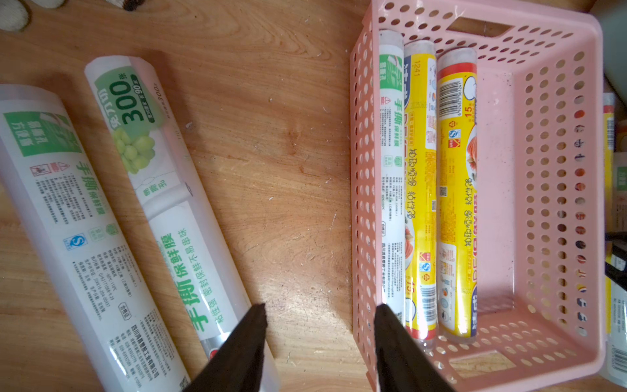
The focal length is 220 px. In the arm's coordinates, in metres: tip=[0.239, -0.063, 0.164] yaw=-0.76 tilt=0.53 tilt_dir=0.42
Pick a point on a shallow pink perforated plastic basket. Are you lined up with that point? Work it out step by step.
Shallow pink perforated plastic basket: at (538, 64)
Where the gripper would land: (285, 242)
Error right in the image ~ 0.306 m
Error up in the image ~ 0.198 m
Image right, in the arm's axes = (cos(yaw), sin(yaw)) = (cos(-0.76), sin(-0.76)) = (0.725, -0.689)
Image up, in the arm's axes = (-sin(yaw), cos(yaw)) = (0.689, 0.725)
Move = error right * image right + error up * image up = 0.306 * (0.725, -0.689) + 0.198 * (0.689, 0.725) = (0.358, -0.067) m
Target = tip + move = (0.239, -0.063) + (0.358, -0.067) = (0.597, -0.130) m
Length of the move = sqrt(0.358**2 + (-0.067)**2) = 0.364 m
Lined up (within 0.02 m)? 0.364 >= 0.02, so no
